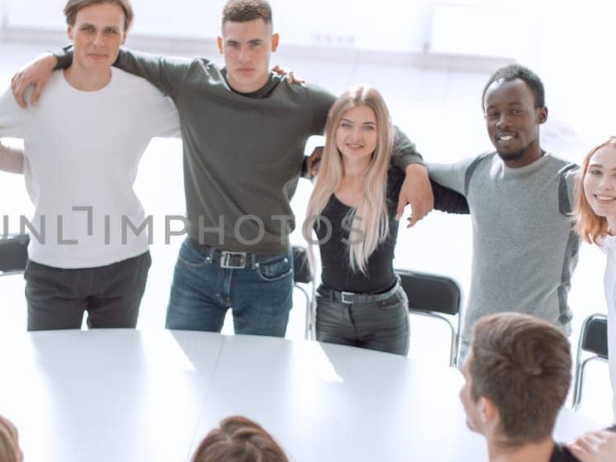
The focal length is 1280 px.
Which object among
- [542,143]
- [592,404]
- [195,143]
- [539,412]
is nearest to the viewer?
[539,412]

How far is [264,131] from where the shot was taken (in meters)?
4.05

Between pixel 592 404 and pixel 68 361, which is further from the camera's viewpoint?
pixel 592 404

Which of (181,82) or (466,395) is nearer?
(466,395)

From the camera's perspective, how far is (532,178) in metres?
3.94

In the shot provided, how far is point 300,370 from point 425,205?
2.28 feet

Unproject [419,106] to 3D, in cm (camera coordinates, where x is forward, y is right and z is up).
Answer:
(900, 76, 86)

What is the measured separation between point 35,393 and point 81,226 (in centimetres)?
75

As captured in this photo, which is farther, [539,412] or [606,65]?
[606,65]

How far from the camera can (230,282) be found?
411 centimetres

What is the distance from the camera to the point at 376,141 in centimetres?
400

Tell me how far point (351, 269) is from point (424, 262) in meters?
2.67

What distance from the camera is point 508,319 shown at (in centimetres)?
242

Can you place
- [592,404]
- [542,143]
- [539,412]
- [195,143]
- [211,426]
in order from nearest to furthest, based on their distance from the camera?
1. [539,412]
2. [211,426]
3. [195,143]
4. [592,404]
5. [542,143]

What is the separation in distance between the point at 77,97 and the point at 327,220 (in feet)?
2.89

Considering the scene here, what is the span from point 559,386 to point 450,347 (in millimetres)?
2696

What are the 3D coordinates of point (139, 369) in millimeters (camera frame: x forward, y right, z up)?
(3649, -480, -396)

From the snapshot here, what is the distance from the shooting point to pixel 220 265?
13.4 ft

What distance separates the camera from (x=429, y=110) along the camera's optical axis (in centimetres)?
892

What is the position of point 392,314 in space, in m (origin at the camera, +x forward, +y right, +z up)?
(4.07, 0.26, -0.26)

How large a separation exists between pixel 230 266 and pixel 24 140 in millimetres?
787

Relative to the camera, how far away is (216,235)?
409 centimetres

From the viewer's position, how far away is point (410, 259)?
6.68 metres
